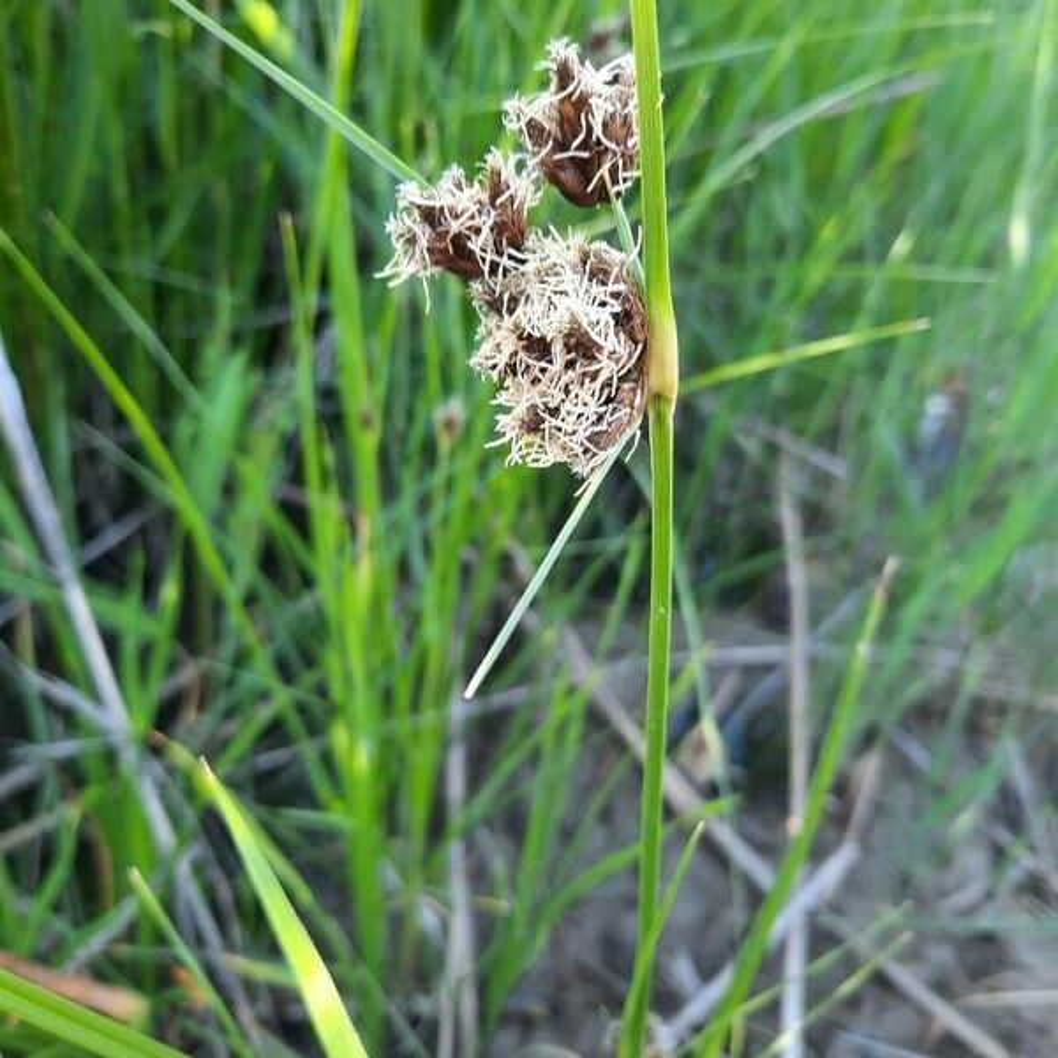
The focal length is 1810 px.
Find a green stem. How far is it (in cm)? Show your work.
Position in the image: (653, 715)
Endpoints: (637, 1053), (669, 402)
Apparent size = √((669 − 637)² + (1053 − 402)²) = 652 px
Real size ≈ 6.6 cm
Distance from the camera = focal length × real size / apparent size = 1810 × 6.6 / 652 = 18.3 cm
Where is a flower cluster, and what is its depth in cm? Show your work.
Position in the image: (538, 274)
Endpoints: (552, 44), (556, 461)
Apparent size = √((556 − 552)² + (461 − 44)²) = 417 px
Real size ≈ 4.1 cm
Distance from the camera = focal length × real size / apparent size = 1810 × 4.1 / 417 = 17.8 cm
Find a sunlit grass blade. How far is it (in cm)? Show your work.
Position in the image: (808, 824)
Endpoints: (713, 1057), (896, 563)
Apparent size = √((896 − 713)² + (1057 − 563)²) = 527 px
Real size ≈ 6.2 cm
Distance from the camera = focal length × real size / apparent size = 1810 × 6.2 / 527 = 21.3 cm
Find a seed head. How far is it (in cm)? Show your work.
Position in the image: (563, 351)
Endpoints: (563, 240), (565, 462)
Apparent size = √((565 − 563)² + (462 − 240)²) = 222 px
Real size ≈ 2.1 cm
Distance from the camera = focal length × real size / apparent size = 1810 × 2.1 / 222 = 17.1 cm
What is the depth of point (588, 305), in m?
0.17
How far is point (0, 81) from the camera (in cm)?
28.9
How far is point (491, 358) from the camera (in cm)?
17.7
